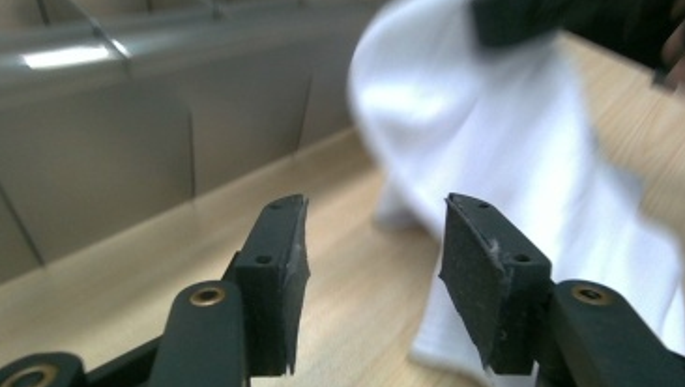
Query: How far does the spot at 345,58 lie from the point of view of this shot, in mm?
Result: 186 mm
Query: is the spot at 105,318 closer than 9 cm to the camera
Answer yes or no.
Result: no
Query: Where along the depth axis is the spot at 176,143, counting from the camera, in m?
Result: 0.15 m
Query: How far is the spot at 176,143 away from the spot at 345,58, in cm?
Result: 8 cm
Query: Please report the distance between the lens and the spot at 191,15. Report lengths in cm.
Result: 20 cm
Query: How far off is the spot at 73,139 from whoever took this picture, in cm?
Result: 12 cm
